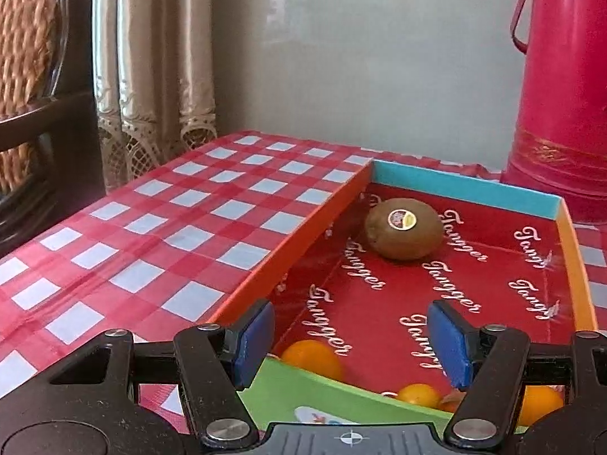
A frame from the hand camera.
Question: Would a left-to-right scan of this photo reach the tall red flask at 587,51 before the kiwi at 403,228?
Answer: no

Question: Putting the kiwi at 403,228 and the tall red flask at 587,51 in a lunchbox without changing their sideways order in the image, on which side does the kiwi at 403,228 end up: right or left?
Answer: left

